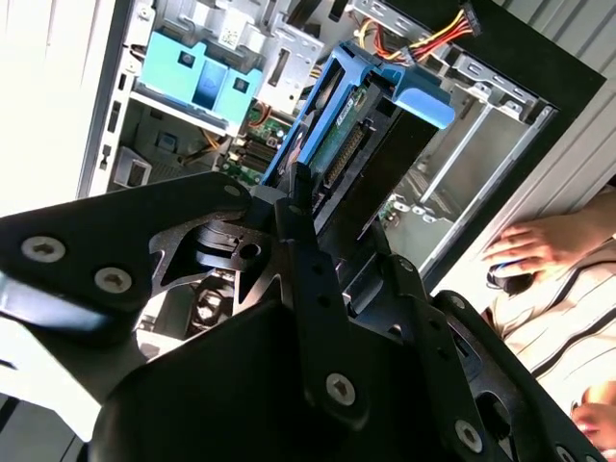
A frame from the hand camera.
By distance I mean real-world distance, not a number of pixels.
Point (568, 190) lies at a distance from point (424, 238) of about 27.7 centimetres.
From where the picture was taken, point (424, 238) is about 44.8 centimetres away.
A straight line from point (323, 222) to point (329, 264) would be 4.2 centimetres long.
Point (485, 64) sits 29.2 centimetres from the camera.
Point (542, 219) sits 56.9 centimetres from the camera.
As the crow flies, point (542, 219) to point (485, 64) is 37.0 centimetres.
